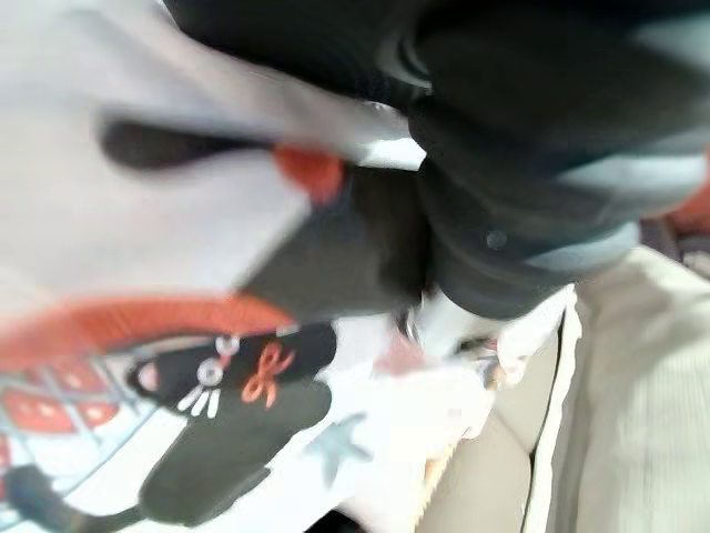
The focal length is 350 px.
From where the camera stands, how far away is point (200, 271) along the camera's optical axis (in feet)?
0.23

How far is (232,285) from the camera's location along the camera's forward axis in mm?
72

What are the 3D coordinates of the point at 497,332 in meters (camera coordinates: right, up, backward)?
(0.035, -0.013, -0.091)

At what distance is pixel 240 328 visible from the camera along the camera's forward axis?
7.6cm

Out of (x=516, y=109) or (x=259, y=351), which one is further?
(x=259, y=351)

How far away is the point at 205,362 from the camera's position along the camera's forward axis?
0.07m

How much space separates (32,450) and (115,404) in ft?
0.05

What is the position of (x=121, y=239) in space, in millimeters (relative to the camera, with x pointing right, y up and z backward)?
(-48, 9, -68)

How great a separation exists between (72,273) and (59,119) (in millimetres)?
28

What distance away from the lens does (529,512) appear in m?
0.27

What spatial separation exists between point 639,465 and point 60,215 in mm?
385

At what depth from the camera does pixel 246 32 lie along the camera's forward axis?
0.06 meters

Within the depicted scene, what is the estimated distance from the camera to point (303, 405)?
95mm

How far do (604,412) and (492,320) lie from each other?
345 millimetres

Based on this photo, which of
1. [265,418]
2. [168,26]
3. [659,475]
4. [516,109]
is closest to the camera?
[516,109]

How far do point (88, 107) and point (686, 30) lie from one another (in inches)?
3.61

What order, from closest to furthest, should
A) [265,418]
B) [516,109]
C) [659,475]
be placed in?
[516,109] < [265,418] < [659,475]

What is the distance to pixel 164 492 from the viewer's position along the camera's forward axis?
0.08 meters

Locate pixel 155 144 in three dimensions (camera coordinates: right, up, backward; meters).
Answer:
(-0.041, 0.028, -0.069)

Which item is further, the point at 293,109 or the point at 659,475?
the point at 659,475

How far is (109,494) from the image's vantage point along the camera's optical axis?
7.5 cm

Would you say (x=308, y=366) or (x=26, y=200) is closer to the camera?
(x=26, y=200)

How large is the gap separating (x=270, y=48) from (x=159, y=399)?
0.244 ft
